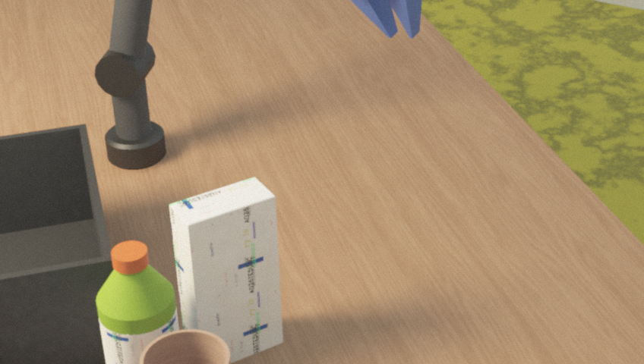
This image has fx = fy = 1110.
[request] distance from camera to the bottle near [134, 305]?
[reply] 36.4 inches
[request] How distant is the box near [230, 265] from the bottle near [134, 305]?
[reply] 3.9 inches
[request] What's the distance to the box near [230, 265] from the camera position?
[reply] 38.7 inches
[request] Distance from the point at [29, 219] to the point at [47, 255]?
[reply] 2.4 inches
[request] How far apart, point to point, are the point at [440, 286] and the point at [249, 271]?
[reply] 9.1 inches
